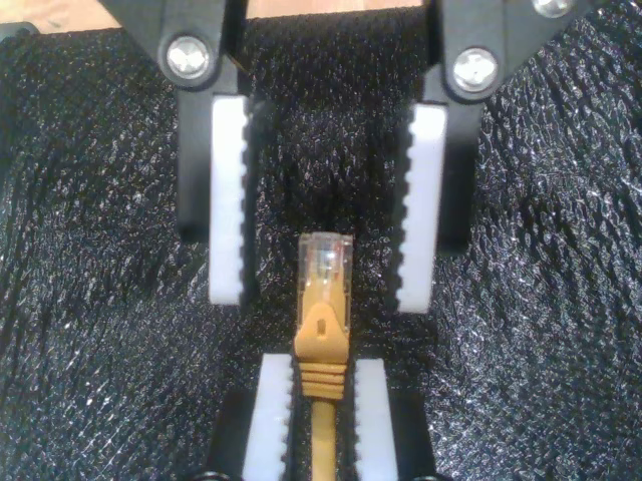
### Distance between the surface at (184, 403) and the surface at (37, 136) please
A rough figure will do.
About 21 cm apart.

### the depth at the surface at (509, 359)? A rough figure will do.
Roughly 38 cm.

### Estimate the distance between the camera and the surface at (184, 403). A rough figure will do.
Depth: 39 cm.

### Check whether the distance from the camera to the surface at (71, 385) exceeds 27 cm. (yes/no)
yes

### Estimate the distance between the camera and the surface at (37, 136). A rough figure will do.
Depth: 43 cm.

